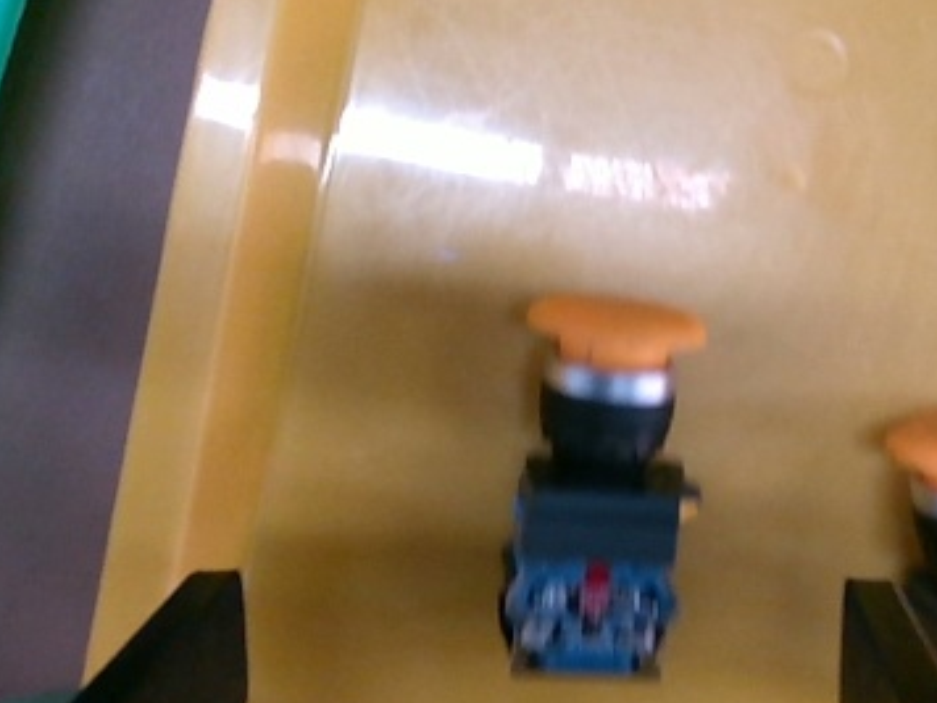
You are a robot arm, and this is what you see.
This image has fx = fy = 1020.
What's the range from the camera to the orange-capped button near [604, 333]? (in inches) roughly 8.5 inches
Length of the orange-capped button near [604, 333]? (in inches) roughly 1.4 inches
